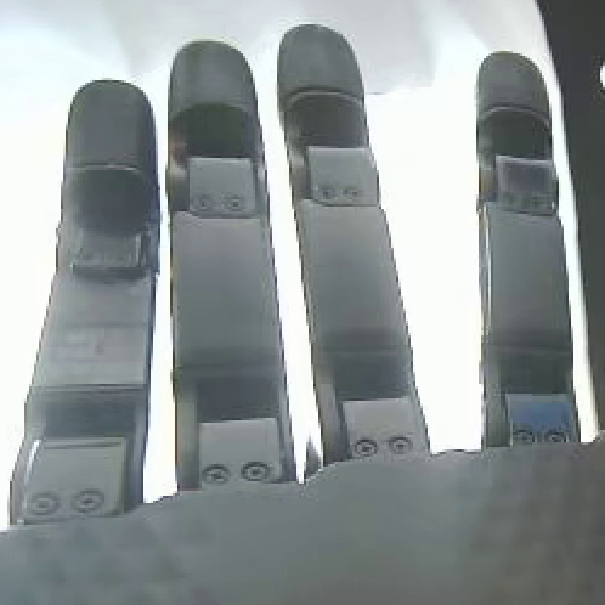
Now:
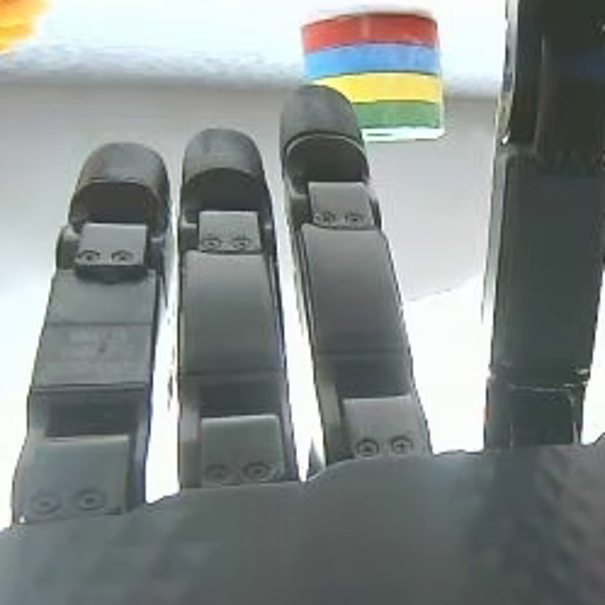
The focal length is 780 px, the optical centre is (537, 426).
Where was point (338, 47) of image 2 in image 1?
out of view
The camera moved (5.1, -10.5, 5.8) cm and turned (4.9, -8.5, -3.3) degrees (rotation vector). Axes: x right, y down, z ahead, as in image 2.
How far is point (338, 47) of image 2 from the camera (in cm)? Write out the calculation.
Same point in image 1: out of view, so can't triangulate
Depth: about 30.5 cm
